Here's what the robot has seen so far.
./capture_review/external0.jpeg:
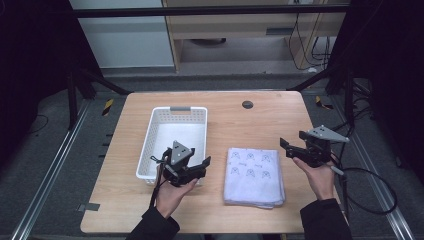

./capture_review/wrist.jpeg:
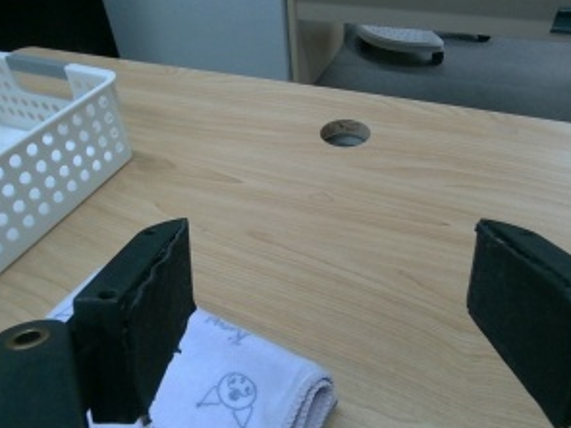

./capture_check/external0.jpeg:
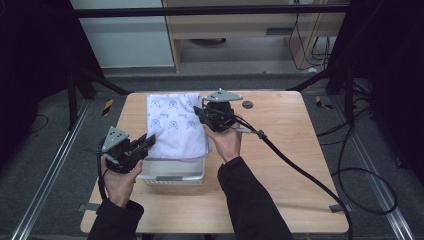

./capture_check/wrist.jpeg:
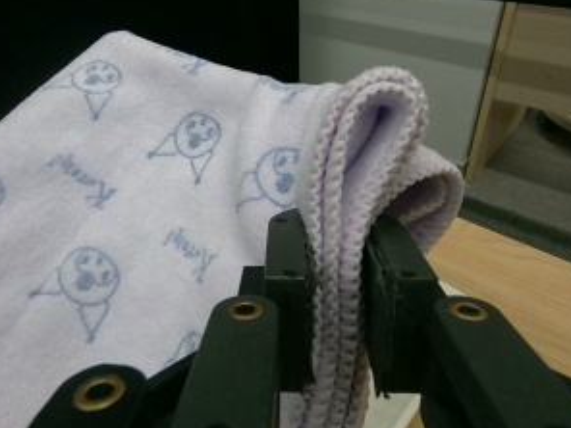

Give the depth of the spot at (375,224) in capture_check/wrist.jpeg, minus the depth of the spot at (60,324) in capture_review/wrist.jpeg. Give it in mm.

28 mm

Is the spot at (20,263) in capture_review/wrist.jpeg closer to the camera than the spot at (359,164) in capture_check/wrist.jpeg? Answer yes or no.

no

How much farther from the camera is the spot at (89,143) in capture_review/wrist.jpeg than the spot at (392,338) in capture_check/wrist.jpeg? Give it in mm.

278 mm

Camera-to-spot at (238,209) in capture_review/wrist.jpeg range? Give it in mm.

345 mm

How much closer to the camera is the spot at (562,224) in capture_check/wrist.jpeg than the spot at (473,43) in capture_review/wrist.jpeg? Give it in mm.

599 mm

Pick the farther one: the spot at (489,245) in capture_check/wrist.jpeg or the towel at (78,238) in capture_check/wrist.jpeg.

the spot at (489,245) in capture_check/wrist.jpeg

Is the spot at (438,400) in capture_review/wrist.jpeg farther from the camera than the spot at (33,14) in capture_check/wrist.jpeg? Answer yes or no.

no

